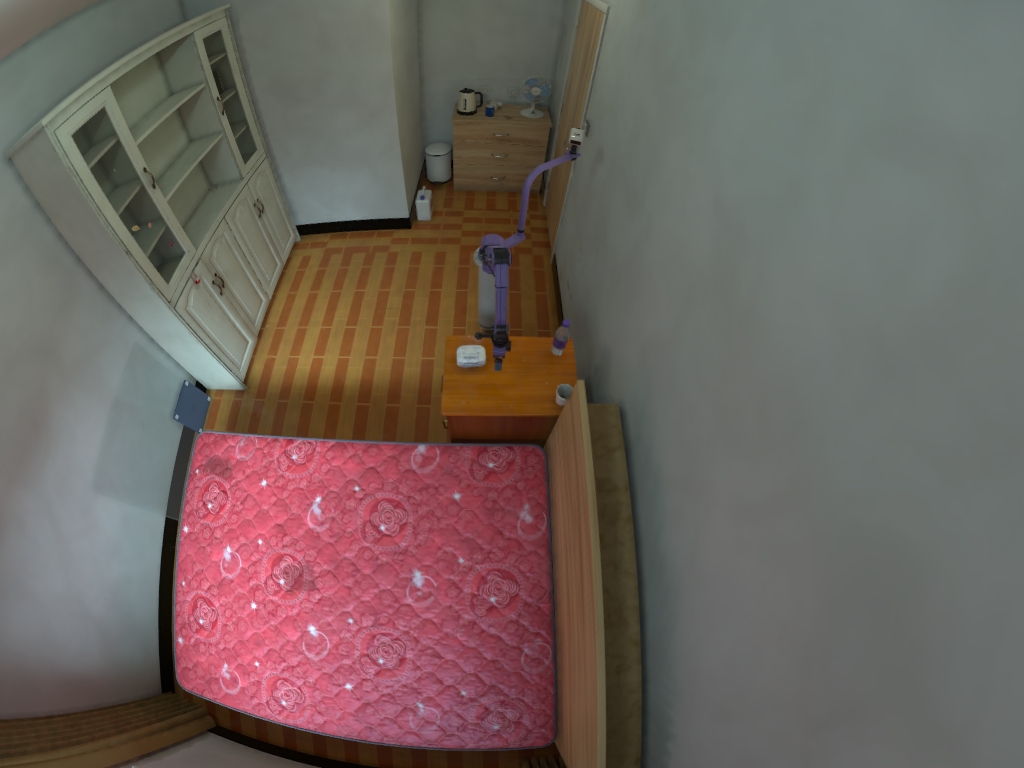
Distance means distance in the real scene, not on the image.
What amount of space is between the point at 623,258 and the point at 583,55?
1611mm

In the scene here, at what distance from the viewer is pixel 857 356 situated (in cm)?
43.9

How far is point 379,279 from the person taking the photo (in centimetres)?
287.9

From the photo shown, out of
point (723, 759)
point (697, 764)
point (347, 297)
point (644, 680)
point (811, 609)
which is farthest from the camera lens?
point (347, 297)

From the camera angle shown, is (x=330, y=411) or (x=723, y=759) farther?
(x=330, y=411)

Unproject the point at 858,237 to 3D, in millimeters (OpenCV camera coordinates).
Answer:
(544, -230, 409)

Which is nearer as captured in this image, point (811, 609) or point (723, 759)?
point (811, 609)

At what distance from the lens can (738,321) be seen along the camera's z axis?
772 mm

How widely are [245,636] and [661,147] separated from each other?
8.859 ft

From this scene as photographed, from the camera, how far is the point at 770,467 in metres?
0.650

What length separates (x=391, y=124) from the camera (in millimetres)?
2252

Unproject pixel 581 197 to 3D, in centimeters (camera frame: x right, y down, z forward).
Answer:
(41.5, -111.2, 212.0)

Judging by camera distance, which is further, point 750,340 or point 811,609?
point 750,340

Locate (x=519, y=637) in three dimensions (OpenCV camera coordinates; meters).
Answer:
(0.033, 1.117, 1.468)

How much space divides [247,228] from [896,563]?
3342mm

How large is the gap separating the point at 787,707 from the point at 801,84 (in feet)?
3.897

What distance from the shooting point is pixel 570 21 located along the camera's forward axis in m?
2.038

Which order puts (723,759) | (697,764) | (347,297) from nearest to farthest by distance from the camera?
(723,759) < (697,764) < (347,297)

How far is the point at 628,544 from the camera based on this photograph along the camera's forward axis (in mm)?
1280

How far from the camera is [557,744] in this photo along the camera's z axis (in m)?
1.264

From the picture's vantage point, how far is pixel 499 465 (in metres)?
1.837

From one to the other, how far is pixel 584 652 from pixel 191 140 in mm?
3487

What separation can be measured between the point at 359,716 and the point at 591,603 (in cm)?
125.0
